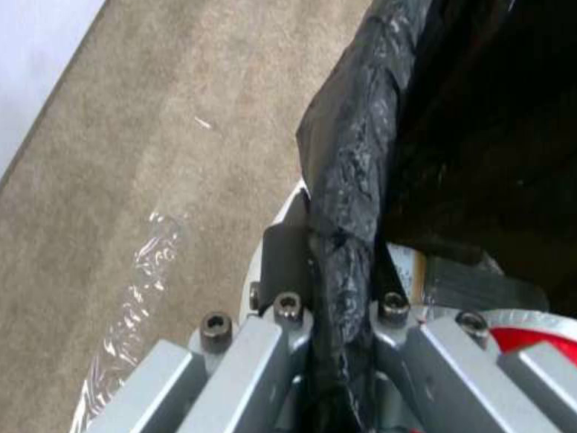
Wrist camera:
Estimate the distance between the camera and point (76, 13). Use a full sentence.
Point (76, 13) has a depth from the camera of 49.7 cm.

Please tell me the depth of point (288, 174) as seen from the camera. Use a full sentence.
The camera is separated from point (288, 174) by 56.8 cm.

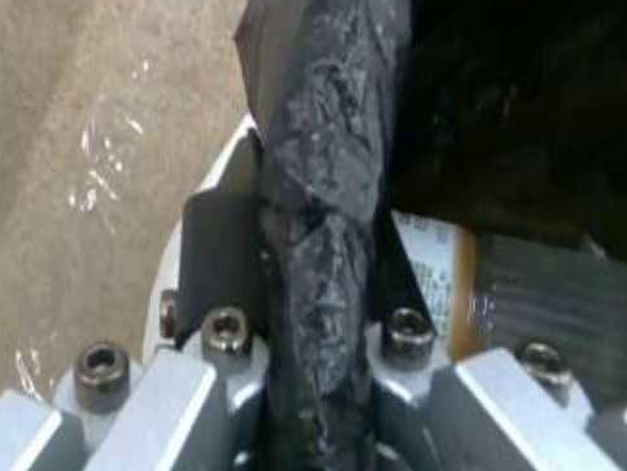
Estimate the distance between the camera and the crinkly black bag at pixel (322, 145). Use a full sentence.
The crinkly black bag at pixel (322, 145) has a depth from the camera of 10.9 cm.

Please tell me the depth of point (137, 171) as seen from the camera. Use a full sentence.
The camera is separated from point (137, 171) by 51.6 cm.

